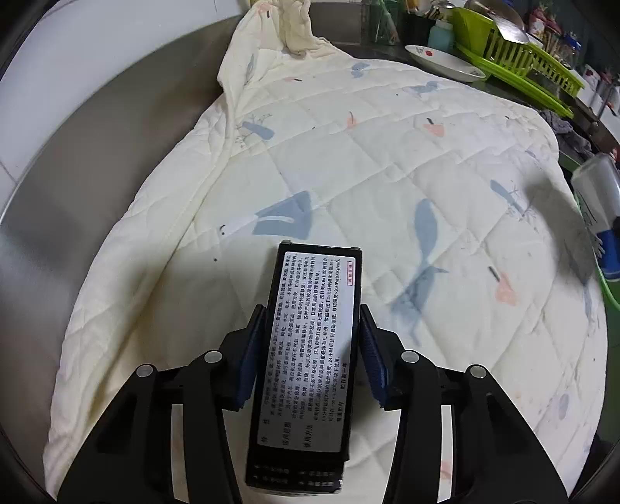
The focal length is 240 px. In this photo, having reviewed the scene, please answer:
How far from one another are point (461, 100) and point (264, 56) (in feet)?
0.987

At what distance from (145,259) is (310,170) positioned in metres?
0.137

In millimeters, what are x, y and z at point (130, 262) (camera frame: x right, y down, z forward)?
(-120, 8, 124)

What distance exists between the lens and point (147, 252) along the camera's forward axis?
0.131 meters

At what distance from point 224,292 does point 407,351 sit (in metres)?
0.104

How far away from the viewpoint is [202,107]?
8.58 inches

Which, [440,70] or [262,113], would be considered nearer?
[262,113]

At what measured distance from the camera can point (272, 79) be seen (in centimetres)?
27.4

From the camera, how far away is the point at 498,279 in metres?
0.128

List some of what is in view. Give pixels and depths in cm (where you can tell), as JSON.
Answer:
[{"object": "cream quilted cloth", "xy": [348, 163], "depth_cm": 18.1}, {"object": "flat black box", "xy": [310, 356], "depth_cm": 9.5}, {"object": "green dish rack", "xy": [515, 59]}]

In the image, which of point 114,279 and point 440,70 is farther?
point 440,70

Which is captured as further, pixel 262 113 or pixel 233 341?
pixel 262 113

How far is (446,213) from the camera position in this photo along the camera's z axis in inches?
6.08

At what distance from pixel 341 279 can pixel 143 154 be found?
19.4 cm

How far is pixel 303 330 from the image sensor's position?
3.98 inches

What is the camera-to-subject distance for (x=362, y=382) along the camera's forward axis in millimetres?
107

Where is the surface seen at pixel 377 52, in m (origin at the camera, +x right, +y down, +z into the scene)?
(0.145, -0.436, 0.378)

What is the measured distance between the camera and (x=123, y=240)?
0.129 metres
